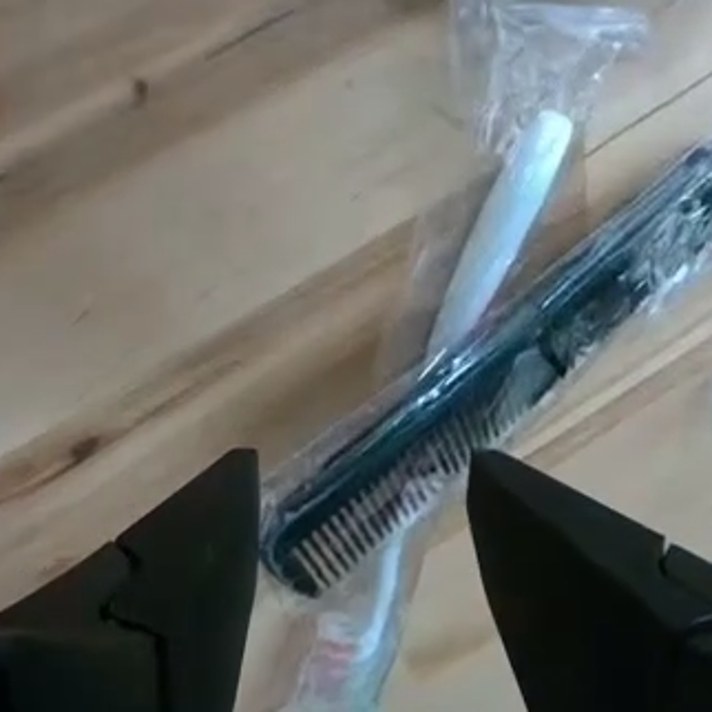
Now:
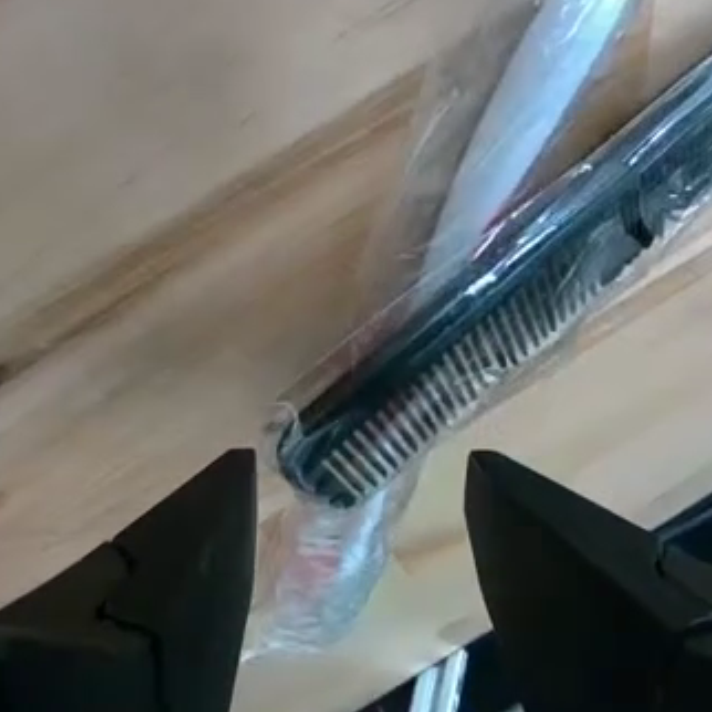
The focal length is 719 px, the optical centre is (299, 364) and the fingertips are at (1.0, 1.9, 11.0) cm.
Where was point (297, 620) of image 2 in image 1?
[318, 709]
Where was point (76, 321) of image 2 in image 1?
[155, 405]
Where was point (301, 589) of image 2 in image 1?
[320, 677]
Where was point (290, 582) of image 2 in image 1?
[310, 670]
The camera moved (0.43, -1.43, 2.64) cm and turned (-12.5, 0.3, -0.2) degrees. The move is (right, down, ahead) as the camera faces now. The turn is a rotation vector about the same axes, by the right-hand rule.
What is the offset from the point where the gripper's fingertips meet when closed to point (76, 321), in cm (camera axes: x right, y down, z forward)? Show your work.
Same point in image 1: (155, 405)
Lens distortion: small
With the camera's turn undone = (155, 405) rotated by (12.5, -0.3, 0.2) degrees = (150, 247)
Shift in x = 150 - 76 = 74 px
Pixels from centre = 150 - 299 = -149 px
Depth = (focal length * move right - pixels from centre * move ahead) / shift = (719 * 0.43 - (-149) * 2.64) / 74 = (309.17 - (-393.36)) / 74 = 702.53 / 74 = 9.5 cm
Right of the camera = (x - centre x) * depth / focal length = (76 - 299) * 9.5 / 719 = -2.9 cm
Down from the camera = (y - centre y) * depth / focal length = (321 - 364) * 9.5 / 719 = -0.6 cm
Offset = (right, down, depth) - fingertips = (-2.9, -0.6, 9.5) - (1.0, 1.9, 11.0) = (-3.9, -2.5, -1.5) cm
Between the fingers? no
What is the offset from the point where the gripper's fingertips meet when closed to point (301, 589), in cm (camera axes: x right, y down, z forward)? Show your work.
Same point in image 1: (320, 677)
Lens distortion: small
With the camera's turn undone = (320, 677) rotated by (12.5, -0.3, 0.2) degrees = (314, 504)
Shift in y = 504 - 589 = -85 px
Pixels from centre = 504 - 364 = 140 px
Depth = (focal length * move down - pixels from centre * move ahead) / shift = (719 * (-1.43) - 140 * 2.64) / (-85) = (-1028.17 - 369.6) / (-85) = -1397.77 / (-85) = 16.4 cm
Right of the camera = (x - centre x) * depth / focal length = (301 - 299) * 16.4 / 719 = 0.0 cm
Down from the camera = (y - centre y) * depth / focal length = (589 - 364) * 16.4 / 719 = 5.1 cm
Offset = (right, down, depth) - fingertips = (0.0, 5.1, 16.4) - (1.0, 1.9, 11.0) = (-1.0, 3.2, 5.4) cm
Between the fingers? no
